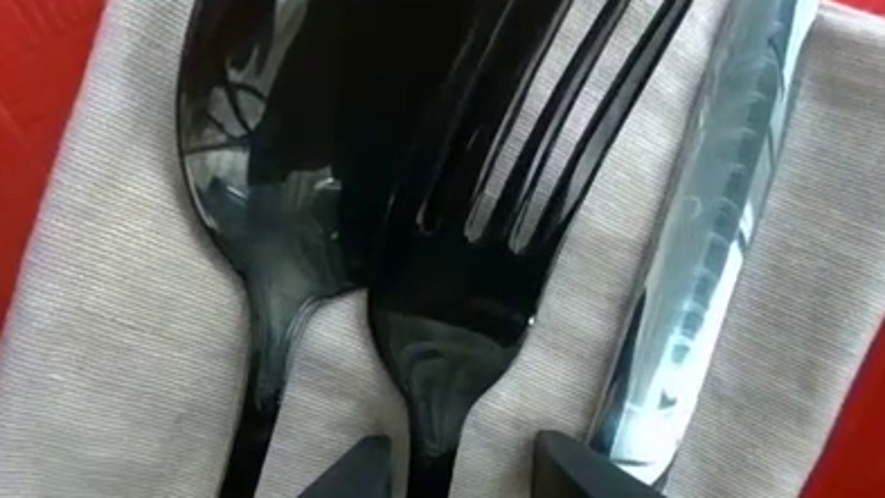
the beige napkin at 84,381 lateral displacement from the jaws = 0.05 meters left.
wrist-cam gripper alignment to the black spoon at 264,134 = 0.03 meters left, 0.05 meters up.
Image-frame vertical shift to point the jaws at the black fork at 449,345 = Up.
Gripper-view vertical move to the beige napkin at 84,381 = Up.
